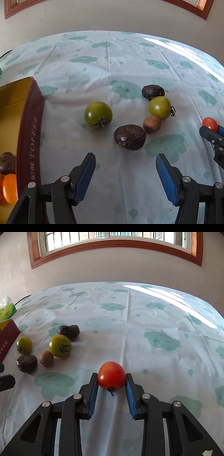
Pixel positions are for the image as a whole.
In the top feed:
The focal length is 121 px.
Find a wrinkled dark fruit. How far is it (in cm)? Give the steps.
Pixel: (129, 137)
Edge pixels: (114, 132), (145, 140)
Apparent size = √((145 − 114)² + (140 − 132)²) = 32 px
Real size ≈ 3.8 cm
Depth = focal length × real size ÷ apparent size = 121 × 3.8 ÷ 32 = 14.4 cm
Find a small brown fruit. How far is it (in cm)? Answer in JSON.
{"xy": [152, 123], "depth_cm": 15.8}
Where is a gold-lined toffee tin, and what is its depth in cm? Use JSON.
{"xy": [30, 128], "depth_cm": 11.5}
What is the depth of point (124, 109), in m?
0.186
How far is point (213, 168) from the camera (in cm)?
15.3
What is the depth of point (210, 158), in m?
0.162
